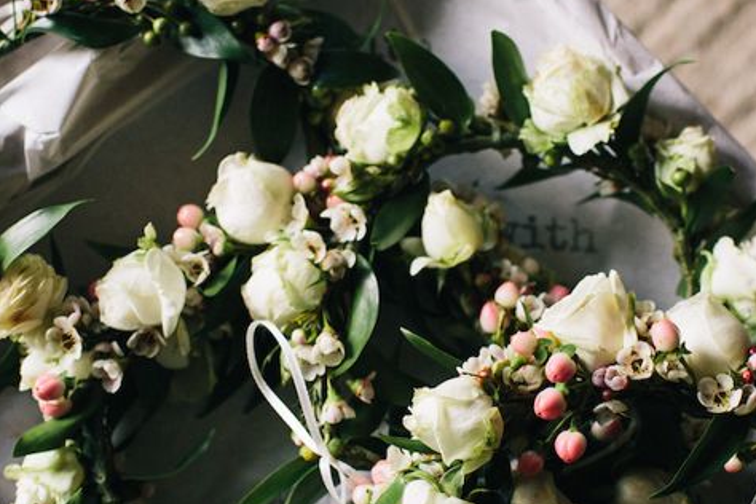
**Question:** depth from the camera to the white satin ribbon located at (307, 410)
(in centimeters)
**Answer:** 67 cm

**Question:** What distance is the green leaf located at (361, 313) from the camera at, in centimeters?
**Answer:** 69 cm

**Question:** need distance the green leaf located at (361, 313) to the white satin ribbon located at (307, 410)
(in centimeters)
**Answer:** 4 cm

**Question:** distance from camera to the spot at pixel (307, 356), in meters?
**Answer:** 0.69 m

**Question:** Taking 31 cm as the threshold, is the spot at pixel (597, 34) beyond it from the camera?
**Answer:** Yes

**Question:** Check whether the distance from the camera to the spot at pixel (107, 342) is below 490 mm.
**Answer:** No

